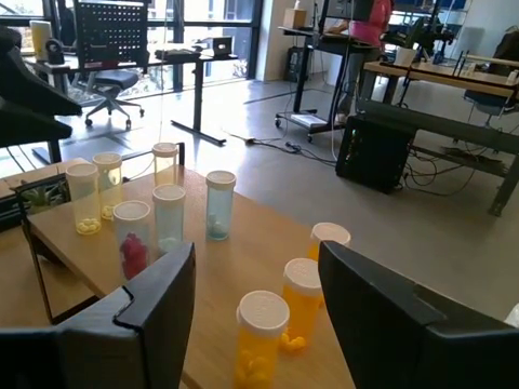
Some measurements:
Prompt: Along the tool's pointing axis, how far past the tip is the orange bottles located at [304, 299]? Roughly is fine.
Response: 0.07m

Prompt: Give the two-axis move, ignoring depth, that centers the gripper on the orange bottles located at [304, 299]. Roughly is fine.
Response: right 0.03m, down 0.07m

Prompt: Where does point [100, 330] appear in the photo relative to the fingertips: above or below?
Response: below

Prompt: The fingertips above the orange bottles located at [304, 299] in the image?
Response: yes

